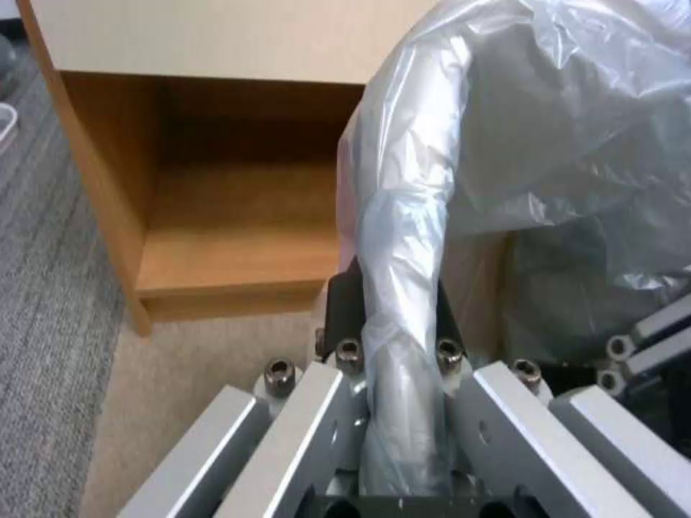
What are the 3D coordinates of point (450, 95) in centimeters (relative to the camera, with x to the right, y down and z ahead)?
(3.4, -4.1, 11.6)

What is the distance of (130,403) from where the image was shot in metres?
0.42

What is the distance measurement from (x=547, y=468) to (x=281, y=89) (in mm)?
631

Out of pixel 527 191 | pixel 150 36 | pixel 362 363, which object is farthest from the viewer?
pixel 150 36

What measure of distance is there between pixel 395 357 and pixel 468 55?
0.08m

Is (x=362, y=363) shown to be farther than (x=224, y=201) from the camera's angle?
No

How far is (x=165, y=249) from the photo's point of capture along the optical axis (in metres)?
0.45

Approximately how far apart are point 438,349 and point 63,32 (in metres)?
0.30

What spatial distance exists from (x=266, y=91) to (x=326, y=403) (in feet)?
1.99

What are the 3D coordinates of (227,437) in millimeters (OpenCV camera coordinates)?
(-26, 30, 78)

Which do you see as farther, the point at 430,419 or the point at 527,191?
the point at 527,191

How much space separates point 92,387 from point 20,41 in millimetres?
725

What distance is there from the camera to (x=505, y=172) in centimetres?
15.8

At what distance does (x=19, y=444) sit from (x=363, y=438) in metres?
0.47

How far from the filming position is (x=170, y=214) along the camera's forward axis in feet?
1.59

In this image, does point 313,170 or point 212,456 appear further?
point 313,170

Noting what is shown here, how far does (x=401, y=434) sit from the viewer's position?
0.301ft

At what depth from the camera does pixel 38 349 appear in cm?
43.6

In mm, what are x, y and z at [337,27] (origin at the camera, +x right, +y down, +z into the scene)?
(-7, -138, 279)

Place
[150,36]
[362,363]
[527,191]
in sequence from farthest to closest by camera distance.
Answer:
1. [150,36]
2. [527,191]
3. [362,363]

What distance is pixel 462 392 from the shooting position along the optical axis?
0.09 m

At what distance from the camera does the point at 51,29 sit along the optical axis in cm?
24.3

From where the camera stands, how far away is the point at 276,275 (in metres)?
0.46
